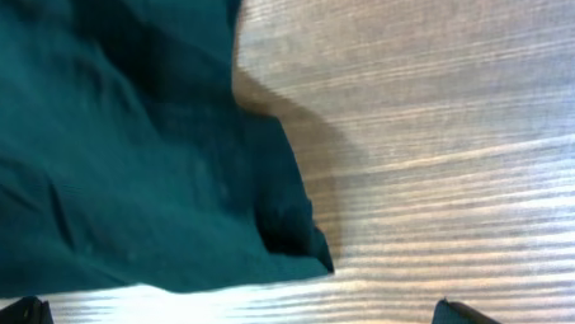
(1) Checking: how far is the spot at pixel x=333, y=170 from my camera right now in millimeters? No need to be exact. Write numbers in words.
Solution: Two hundred twenty-five millimetres.
(2) Compare the depth of the spot at pixel x=175, y=236 and the spot at pixel x=443, y=106. Which is farther?
Solution: The spot at pixel x=175, y=236.
(3) Estimate the true distance between the spot at pixel x=333, y=170 and the spot at pixel x=521, y=88. (Unit: millimeters) No need to be exact. Write numbers in words.
Solution: Ninety-two millimetres.
(4) What's the depth to the spot at pixel x=521, y=88 in millimeters? No need to be exact. Write numbers in words.
Solution: One hundred ninety-three millimetres.
(5) Depth reading at the spot at pixel x=262, y=136 in millimeters? No need to be exact. Write numbers in words.
Solution: Two hundred twenty-two millimetres.
(6) Please determine how far apart the spot at pixel x=175, y=236 and the spot at pixel x=411, y=89 are. (Unit: millimeters) No need to be exact. Write numbers in words.
Solution: One hundred sixty-two millimetres.
(7) What's the 3D distance the spot at pixel x=262, y=136 to the spot at pixel x=278, y=38 in millimeters? No need to be exact. Write numbers in words.
Solution: Fifty-one millimetres.
